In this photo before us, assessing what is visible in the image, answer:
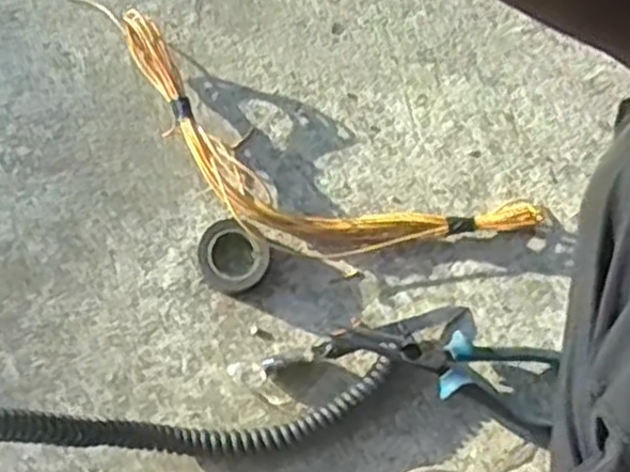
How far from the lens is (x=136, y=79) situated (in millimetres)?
668

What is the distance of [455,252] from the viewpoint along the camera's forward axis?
0.644 meters

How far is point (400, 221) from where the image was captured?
62.9 cm

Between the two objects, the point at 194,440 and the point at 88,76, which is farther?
the point at 88,76

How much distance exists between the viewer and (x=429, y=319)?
0.624 metres

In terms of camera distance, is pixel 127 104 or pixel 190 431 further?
pixel 127 104

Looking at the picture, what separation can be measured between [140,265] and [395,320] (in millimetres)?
201

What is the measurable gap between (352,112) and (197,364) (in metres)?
0.240

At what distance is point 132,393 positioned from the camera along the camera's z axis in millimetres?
599

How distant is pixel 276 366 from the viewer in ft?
1.949

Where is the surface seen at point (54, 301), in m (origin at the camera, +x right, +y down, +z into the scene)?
(-0.198, 0.050, 0.614)

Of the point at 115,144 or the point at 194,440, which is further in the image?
the point at 115,144

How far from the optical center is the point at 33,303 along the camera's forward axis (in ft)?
2.012

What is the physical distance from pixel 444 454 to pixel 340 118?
10.86 inches

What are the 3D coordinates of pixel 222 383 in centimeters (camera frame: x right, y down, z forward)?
(-6.9, 11.0, 60.4)

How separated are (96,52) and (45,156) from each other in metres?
0.099

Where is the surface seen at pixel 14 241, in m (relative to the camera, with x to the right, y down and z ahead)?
(-0.234, 0.005, 0.626)

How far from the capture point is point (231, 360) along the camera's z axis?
0.609m

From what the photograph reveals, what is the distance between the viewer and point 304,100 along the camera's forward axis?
673 mm

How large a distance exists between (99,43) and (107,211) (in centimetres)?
14.9

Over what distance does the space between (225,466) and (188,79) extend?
1.018 ft
